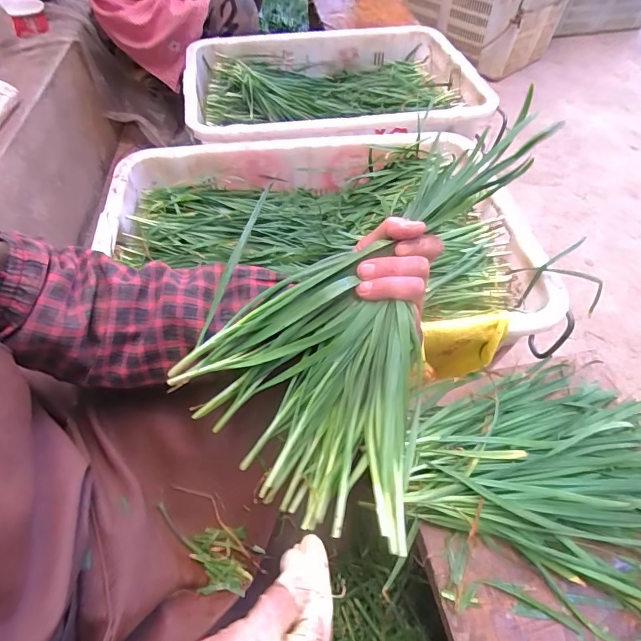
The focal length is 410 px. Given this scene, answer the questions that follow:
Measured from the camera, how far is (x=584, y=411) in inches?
21.13

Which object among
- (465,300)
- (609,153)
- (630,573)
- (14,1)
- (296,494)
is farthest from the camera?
(609,153)

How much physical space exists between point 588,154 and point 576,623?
1485 millimetres

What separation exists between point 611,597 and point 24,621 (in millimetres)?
544

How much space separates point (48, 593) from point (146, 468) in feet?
0.523

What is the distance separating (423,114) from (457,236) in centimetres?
34.6

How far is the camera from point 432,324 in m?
0.539

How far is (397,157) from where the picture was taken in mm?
815

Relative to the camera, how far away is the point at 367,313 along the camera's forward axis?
0.345 meters

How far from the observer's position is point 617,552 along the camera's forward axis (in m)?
0.465

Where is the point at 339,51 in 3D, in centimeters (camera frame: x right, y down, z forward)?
(5.1, -73.7, 112.7)

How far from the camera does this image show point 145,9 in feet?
3.439

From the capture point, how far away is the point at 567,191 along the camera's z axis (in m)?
1.289

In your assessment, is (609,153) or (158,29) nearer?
(158,29)

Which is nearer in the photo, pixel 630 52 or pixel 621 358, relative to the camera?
pixel 621 358

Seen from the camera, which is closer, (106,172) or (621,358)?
(621,358)

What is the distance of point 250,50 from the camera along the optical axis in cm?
106.5

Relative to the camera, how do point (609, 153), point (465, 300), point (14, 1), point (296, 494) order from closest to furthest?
1. point (296, 494)
2. point (465, 300)
3. point (14, 1)
4. point (609, 153)

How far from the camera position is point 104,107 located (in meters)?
1.277

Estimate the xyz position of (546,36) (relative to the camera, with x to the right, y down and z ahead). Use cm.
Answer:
(94.7, -119.0, 172.8)

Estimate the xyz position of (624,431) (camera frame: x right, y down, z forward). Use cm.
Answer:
(38.5, 14.1, 52.3)

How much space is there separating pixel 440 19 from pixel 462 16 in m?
0.125

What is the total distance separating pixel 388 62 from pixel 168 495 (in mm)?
1227
